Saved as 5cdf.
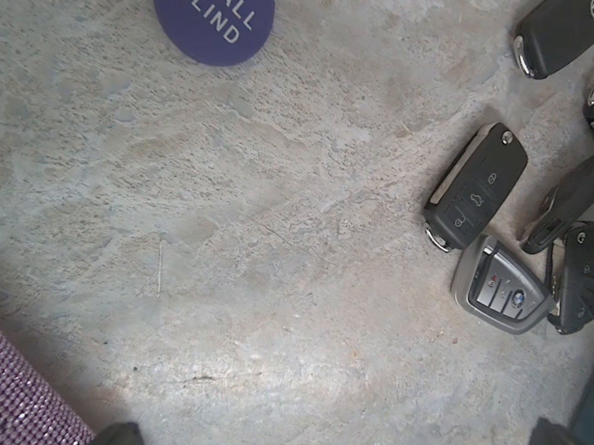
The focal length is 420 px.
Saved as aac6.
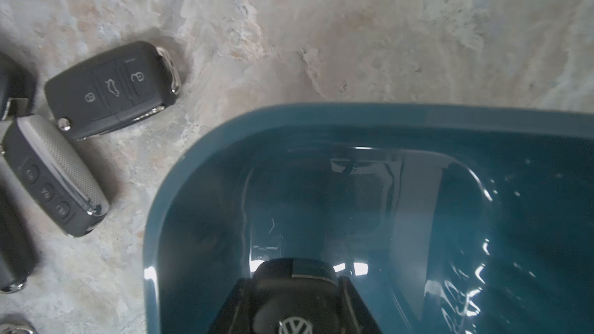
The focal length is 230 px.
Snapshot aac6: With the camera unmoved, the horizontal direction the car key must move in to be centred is right.
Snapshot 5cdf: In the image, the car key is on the right.
